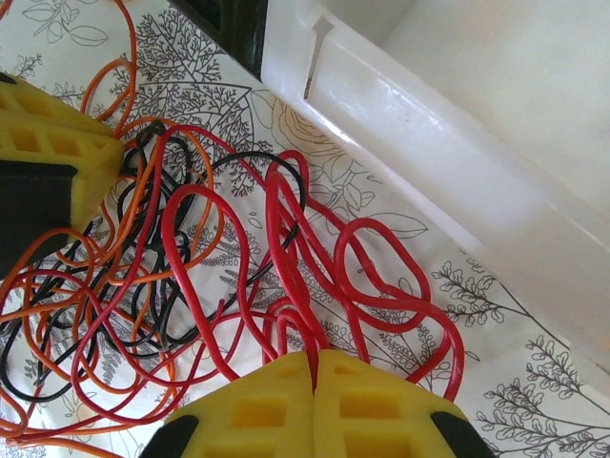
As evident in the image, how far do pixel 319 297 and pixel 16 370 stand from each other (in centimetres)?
15.1

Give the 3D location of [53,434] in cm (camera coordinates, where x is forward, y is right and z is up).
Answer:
(16.1, -11.1, -9.0)

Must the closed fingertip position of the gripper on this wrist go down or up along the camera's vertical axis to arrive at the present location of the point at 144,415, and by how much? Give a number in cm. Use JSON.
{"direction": "down", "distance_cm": 4.1}

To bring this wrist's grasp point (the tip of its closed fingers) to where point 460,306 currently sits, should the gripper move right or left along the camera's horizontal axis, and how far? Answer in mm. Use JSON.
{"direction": "right", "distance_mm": 47}

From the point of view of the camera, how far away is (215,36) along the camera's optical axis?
0.345 ft

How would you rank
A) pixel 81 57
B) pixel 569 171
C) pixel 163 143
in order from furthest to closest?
pixel 81 57 → pixel 163 143 → pixel 569 171

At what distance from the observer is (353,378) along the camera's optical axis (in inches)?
3.01

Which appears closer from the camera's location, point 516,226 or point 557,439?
point 516,226

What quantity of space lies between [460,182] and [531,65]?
0.056m

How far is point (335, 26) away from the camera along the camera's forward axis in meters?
0.082

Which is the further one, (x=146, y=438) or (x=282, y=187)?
(x=146, y=438)

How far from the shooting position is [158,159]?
0.130 m

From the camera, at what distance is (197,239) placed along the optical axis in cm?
14.4

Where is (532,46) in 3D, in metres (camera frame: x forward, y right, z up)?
(0.109, 0.067, 0.054)

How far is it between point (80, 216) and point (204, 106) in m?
0.059

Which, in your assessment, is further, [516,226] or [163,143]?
[163,143]

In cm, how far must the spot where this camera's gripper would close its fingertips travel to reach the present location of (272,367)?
1.5

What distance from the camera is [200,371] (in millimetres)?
144

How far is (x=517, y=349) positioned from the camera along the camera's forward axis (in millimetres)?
113

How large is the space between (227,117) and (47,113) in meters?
0.062

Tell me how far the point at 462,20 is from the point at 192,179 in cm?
10.8

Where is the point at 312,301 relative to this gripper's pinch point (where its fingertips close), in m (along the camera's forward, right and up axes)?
(0.038, 0.000, 0.010)

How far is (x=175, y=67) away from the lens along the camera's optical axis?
0.478 feet

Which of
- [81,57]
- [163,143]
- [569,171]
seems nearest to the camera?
[569,171]

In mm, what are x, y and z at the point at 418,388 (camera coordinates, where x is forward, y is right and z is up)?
(72, 21, -31)

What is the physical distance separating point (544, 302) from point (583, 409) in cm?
4.9

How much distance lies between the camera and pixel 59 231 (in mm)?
122
